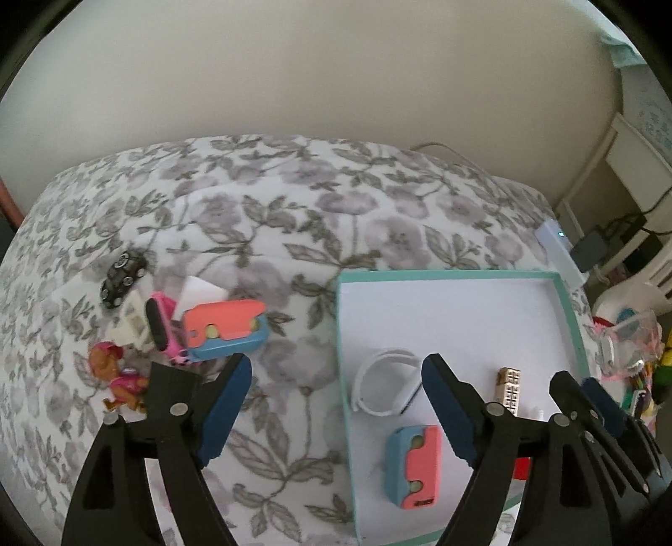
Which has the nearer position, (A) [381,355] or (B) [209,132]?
(A) [381,355]

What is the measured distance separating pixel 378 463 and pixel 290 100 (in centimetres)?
48.9

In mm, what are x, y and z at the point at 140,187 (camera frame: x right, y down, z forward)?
(-306, -160, 299)

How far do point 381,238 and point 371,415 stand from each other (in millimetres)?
177

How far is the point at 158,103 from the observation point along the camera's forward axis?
0.31 m

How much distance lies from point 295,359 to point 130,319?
0.526 feet

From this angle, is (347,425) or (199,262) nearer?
(347,425)

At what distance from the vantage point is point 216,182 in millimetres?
302

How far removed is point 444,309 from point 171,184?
0.39 m

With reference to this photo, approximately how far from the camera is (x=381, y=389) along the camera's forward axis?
19.6 centimetres

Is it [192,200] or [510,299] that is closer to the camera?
[510,299]

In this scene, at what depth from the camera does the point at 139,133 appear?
0.35m

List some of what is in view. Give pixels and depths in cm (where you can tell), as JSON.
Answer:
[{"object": "gold patterned lighter", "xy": [509, 389], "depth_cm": 18.3}, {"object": "pink watch", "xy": [162, 332], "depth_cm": 16.1}, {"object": "black toy car", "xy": [123, 273], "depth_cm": 20.6}, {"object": "white smartwatch", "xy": [387, 389], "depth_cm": 19.7}, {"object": "coral-and-blue case", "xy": [415, 464], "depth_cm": 15.1}, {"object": "teal-rimmed white tray", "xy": [567, 319]}]

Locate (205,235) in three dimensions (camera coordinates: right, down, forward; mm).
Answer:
(-142, -59, 254)

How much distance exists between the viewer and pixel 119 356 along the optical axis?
165 millimetres

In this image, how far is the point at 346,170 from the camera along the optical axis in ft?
1.06

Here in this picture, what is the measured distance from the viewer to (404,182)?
1.060 feet

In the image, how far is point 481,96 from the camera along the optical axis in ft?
0.93
